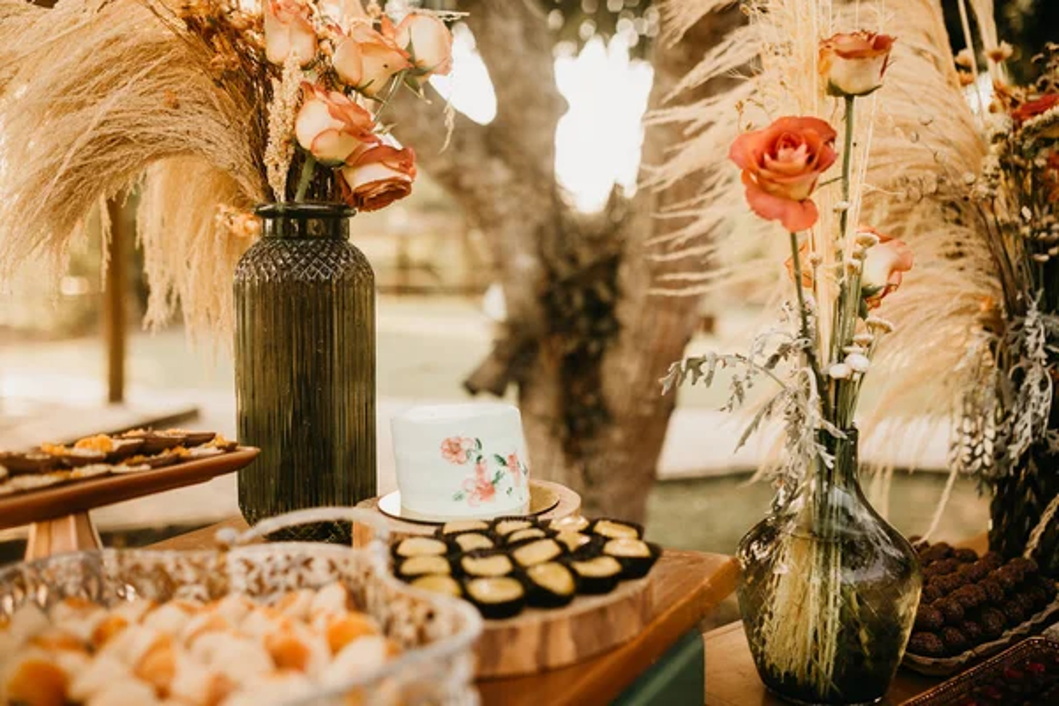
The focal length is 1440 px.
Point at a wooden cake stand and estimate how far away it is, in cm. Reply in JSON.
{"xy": [420, 528], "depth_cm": 112.8}
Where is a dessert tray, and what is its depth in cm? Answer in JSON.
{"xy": [537, 586], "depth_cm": 98.0}
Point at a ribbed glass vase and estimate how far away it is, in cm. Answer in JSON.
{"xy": [306, 366], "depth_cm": 126.2}
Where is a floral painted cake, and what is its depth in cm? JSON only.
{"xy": [461, 461], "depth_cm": 115.4}
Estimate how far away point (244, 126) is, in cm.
130.6
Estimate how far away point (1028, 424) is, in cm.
140.8
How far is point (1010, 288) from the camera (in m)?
1.50
